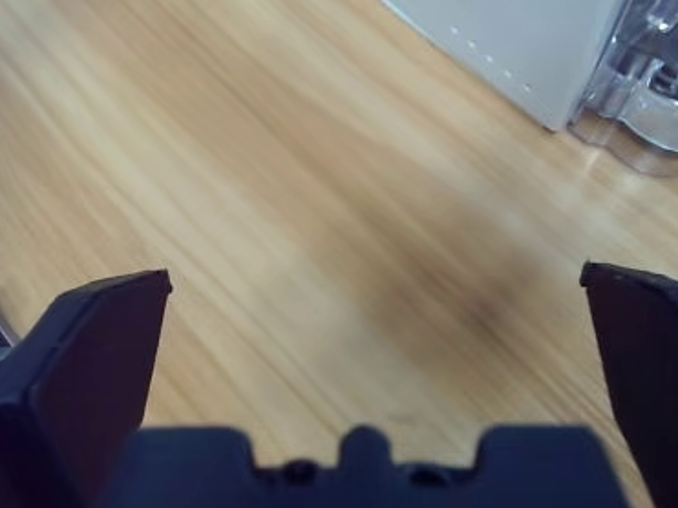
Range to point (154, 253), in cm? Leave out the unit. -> 29.1
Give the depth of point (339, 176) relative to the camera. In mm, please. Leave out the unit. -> 286
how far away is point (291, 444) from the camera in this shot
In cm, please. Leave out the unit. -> 24.9
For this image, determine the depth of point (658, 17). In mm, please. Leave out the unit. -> 190
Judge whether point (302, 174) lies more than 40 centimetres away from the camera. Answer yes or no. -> no
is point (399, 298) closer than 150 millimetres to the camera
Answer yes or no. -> no
